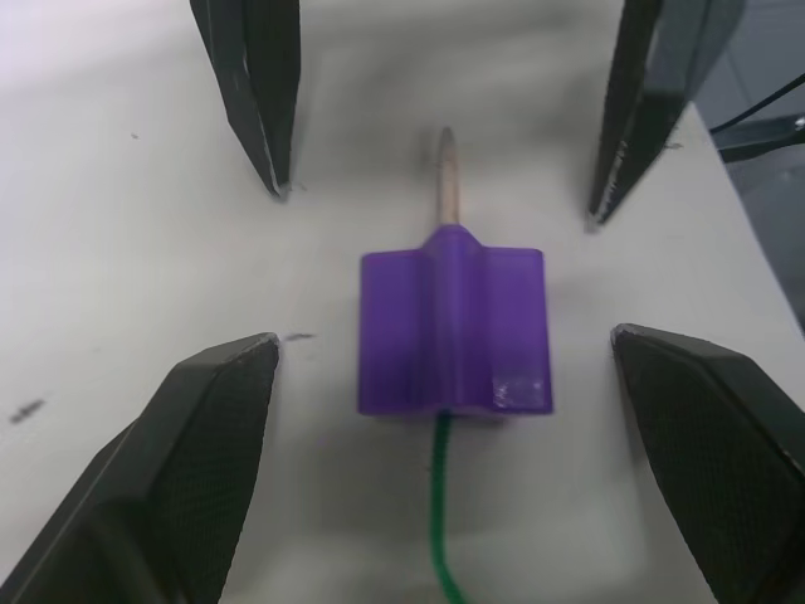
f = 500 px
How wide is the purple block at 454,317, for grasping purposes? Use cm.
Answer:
My estimate is 3.2 cm.
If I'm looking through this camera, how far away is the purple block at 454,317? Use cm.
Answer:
The depth is 7.8 cm.
